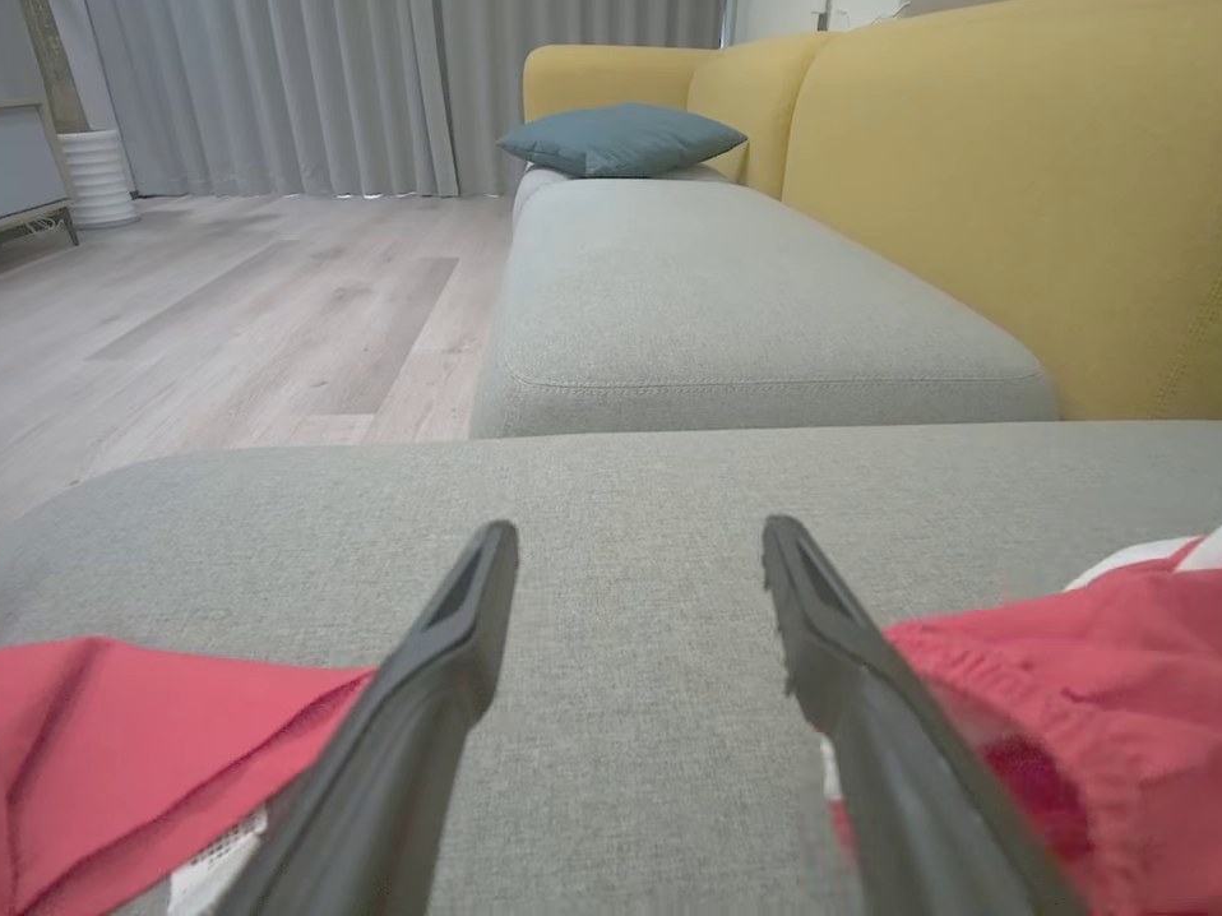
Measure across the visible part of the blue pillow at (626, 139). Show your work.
Actual size ≈ 65.3 cm
Opposite edges: (500, 139), (745, 139)
Size in pixels = 745 - 500 = 245 px
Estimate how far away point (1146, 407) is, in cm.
56.5
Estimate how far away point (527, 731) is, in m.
0.19
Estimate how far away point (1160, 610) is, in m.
0.15
